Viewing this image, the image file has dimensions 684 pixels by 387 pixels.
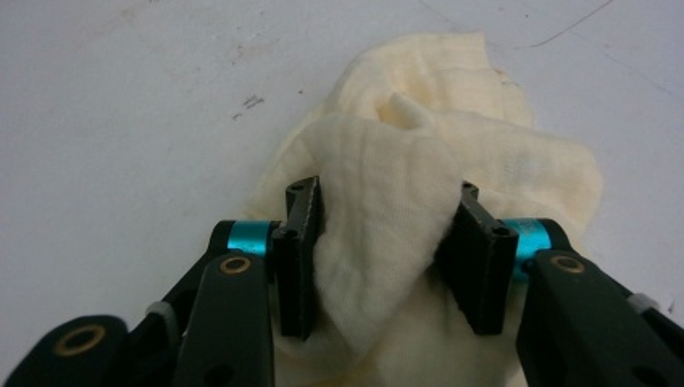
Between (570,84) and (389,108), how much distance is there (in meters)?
0.094

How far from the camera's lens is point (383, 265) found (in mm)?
81

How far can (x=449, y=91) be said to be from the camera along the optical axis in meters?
0.110

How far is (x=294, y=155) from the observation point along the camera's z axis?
0.345 ft

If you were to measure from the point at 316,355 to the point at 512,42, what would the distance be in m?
0.158

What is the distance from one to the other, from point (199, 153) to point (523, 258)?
0.396ft

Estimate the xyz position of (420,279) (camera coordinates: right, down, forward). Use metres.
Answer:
(0.020, 0.022, 0.090)

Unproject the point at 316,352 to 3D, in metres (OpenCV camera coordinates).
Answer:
(-0.006, 0.038, 0.083)

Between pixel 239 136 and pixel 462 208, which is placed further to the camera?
pixel 239 136

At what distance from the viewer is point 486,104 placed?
110 millimetres

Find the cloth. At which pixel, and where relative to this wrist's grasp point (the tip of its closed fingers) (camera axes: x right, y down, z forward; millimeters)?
(387, 234), offset (2, 3, -30)

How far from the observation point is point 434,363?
3.36 inches

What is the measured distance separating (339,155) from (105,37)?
160 mm

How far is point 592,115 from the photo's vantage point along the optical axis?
0.140 metres

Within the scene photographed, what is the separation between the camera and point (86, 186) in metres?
0.137

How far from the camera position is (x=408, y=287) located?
0.269 ft

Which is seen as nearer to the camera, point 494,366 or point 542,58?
point 494,366

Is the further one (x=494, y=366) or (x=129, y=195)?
(x=129, y=195)
